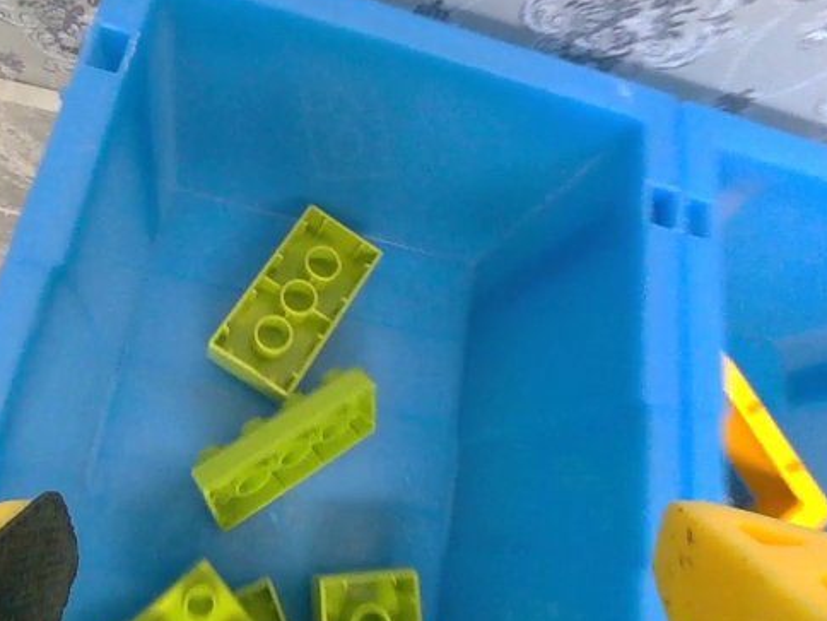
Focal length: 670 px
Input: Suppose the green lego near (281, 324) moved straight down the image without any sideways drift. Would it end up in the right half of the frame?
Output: no
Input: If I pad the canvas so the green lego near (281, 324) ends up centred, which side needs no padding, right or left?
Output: right
